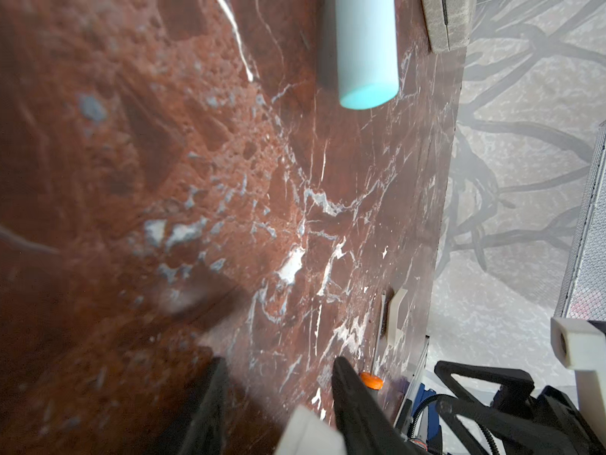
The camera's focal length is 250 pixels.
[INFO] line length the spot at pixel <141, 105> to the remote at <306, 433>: 10.4cm
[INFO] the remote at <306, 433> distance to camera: 8.5cm
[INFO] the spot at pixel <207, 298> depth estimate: 8.6cm
